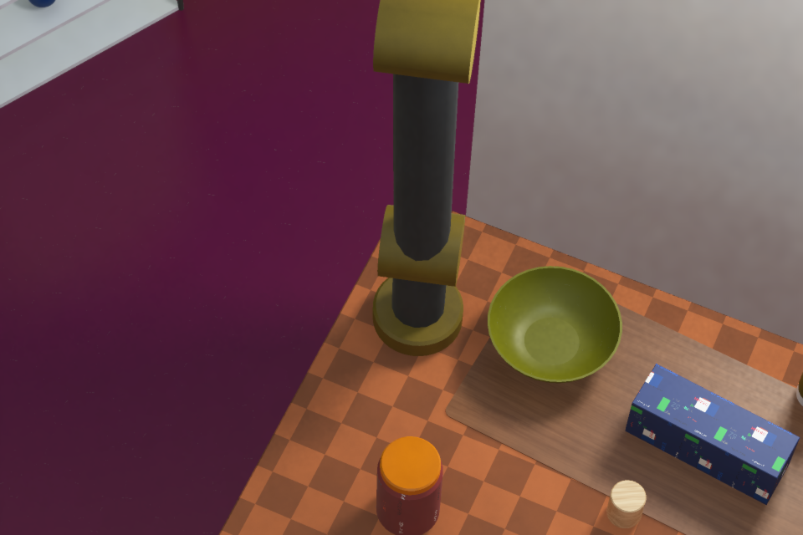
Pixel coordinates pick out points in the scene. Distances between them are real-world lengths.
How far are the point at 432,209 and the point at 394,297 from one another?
27.5 centimetres

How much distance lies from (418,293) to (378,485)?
0.263 meters

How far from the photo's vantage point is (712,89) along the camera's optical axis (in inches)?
111.23

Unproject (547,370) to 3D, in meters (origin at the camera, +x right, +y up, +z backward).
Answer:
(0.190, -0.134, -2.650)

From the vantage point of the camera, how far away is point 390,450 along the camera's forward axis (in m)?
2.444

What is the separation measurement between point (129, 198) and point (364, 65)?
0.541m

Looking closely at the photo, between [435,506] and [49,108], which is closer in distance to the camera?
[435,506]

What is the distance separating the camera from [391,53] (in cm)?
204.8

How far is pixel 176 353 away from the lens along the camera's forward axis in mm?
3623

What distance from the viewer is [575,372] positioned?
2.639 m

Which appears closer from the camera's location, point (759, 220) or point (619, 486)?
point (619, 486)

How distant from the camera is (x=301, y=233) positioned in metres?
3.765

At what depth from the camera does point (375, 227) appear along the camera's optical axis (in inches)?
148.64

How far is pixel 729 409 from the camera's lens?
100.17 inches

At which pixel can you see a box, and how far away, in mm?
(711, 434), 2525 mm

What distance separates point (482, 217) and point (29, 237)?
91.8 centimetres

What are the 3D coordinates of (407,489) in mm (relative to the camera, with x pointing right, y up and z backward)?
(7, -264, -2417)

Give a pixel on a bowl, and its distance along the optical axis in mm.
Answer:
(554, 324), 2689 mm

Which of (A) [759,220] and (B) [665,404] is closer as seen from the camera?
(B) [665,404]
